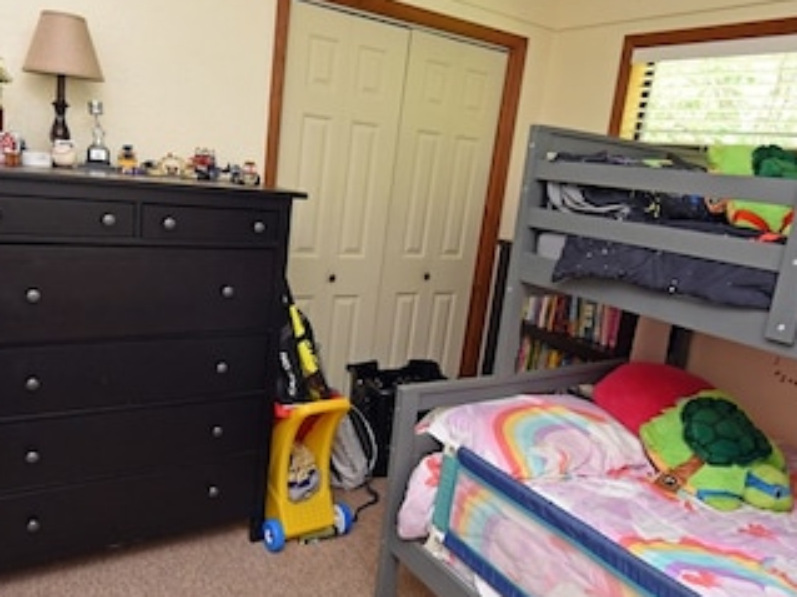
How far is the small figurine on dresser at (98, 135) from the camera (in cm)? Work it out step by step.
Endpoints: (98, 99), (98, 168)
True size ≈ 23.4 cm
Size in pixels = 168 − 99 = 69 px
Focal length ≈ 650 px
Distance from the camera = focal length × true size / size in pixels = 650 × 23.4 / 69 = 220.4 cm
